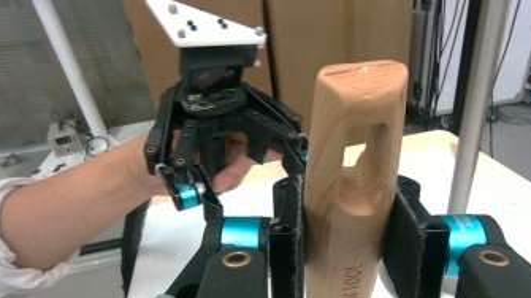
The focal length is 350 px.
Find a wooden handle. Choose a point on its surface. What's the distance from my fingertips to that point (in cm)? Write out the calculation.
Where the fingertips would meet: at (334, 209), depth ≈ 11.2 cm
Wooden handle: at (360, 89), depth ≈ 7.1 cm
Ahead = object depth − fingertip depth = 7.1 − 11.2 = -4.1 cm
Right of the fingertips ≈ 0.2 cm
Down from the fingertips ≈ -2.7 cm
Total distance = √(ahead² + right² + down²) = √((-4.1)² + 0.2² + (-2.7)²) = 4.9 cm
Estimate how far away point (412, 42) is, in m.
2.027
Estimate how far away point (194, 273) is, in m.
0.074
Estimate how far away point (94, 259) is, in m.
1.419
